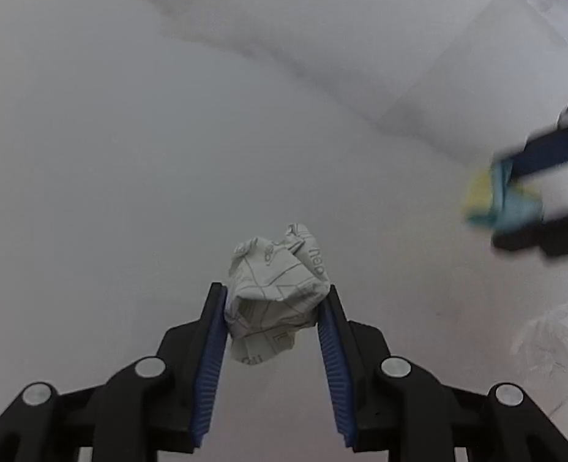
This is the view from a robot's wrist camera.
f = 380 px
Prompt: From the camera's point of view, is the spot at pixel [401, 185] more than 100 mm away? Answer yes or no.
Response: yes

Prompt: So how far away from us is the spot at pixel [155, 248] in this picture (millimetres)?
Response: 169 mm

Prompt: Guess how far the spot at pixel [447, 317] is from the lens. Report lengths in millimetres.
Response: 200 mm

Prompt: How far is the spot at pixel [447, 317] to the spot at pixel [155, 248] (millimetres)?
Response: 162 mm

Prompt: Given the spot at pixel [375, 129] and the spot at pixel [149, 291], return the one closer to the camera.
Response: the spot at pixel [149, 291]

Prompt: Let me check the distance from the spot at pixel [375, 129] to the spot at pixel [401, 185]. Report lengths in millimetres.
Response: 38 mm

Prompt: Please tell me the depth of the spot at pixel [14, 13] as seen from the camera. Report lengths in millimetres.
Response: 175 mm

